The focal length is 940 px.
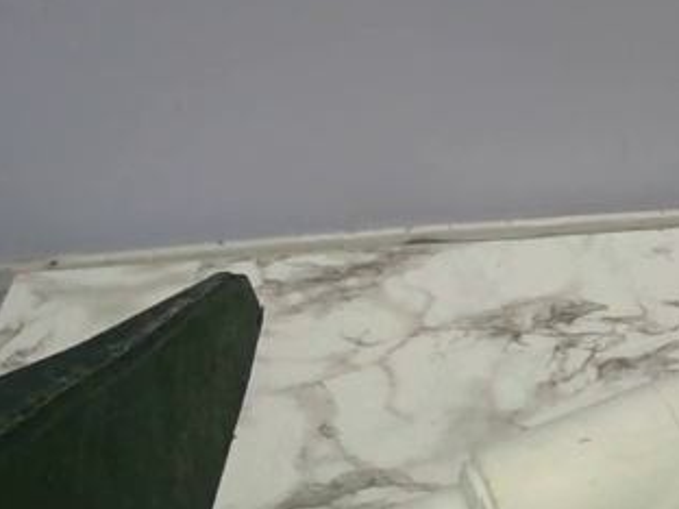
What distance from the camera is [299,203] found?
725 millimetres

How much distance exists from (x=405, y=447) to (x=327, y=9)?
27.5 centimetres

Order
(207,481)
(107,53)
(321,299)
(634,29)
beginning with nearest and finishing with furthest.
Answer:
(207,481), (634,29), (107,53), (321,299)

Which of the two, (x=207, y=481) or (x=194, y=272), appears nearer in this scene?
(x=207, y=481)

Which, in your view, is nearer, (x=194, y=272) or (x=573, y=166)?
(x=573, y=166)

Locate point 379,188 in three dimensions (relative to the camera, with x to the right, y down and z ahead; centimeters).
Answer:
(3.1, -4.9, 70.6)

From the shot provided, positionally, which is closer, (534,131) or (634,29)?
(634,29)

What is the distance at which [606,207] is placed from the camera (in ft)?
2.274

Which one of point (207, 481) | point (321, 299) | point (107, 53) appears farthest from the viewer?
point (321, 299)

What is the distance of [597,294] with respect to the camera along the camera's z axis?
0.650m

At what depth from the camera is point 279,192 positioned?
719 mm

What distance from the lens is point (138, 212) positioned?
75.0cm

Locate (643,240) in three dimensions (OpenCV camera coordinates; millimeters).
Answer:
(223, -9, 675)

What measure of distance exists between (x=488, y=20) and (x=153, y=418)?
503 mm

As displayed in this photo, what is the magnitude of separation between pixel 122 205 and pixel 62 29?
15.4cm

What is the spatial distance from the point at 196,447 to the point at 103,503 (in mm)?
24

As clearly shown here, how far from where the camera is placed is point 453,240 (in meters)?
0.714

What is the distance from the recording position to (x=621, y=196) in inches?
26.92

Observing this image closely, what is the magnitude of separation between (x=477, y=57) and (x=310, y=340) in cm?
22.5

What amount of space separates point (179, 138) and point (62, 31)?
0.102m

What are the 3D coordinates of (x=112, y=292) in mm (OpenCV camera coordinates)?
(-158, 26, 747)

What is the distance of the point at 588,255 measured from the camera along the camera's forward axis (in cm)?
67.5

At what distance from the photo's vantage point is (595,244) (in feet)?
2.238
